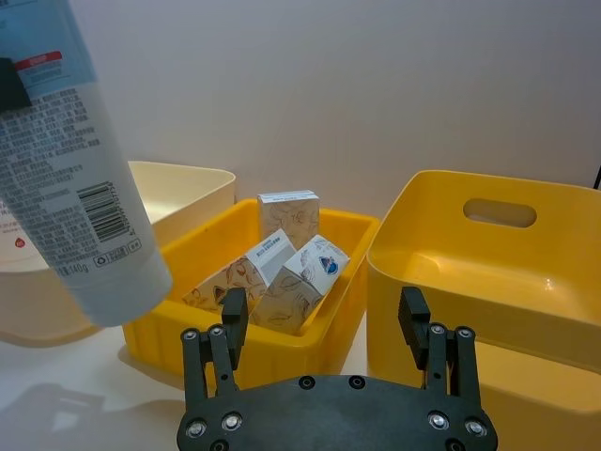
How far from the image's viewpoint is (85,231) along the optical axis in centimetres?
16.7

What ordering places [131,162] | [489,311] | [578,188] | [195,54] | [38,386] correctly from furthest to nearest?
[131,162] > [195,54] > [578,188] > [38,386] > [489,311]

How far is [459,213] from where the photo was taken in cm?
45.8

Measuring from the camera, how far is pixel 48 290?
0.30 m

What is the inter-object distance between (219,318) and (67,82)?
0.535ft

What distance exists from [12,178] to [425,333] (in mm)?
184

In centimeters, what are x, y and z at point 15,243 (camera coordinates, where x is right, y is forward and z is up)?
(-31.4, 40.0, -2.0)

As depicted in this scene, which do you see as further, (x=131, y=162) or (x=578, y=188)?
(x=131, y=162)

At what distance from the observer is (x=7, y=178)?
15.5 cm

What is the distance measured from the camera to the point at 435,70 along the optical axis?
420 mm

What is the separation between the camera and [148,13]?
529 millimetres

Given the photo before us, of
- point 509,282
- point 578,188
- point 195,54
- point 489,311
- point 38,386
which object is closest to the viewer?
point 489,311

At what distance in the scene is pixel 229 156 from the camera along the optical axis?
0.57 meters

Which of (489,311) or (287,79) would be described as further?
(287,79)

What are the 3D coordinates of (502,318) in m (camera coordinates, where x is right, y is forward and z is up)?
(0.104, 0.189, -0.048)

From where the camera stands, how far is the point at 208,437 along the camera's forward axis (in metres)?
0.11

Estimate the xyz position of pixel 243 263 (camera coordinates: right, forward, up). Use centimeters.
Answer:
(-4.6, 29.1, -3.0)

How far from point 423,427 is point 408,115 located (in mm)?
403

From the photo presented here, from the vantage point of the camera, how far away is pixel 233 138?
1.815 ft

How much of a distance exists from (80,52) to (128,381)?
0.786ft

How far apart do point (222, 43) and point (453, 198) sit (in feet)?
1.22

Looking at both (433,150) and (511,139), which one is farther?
(433,150)

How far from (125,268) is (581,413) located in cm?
24.6
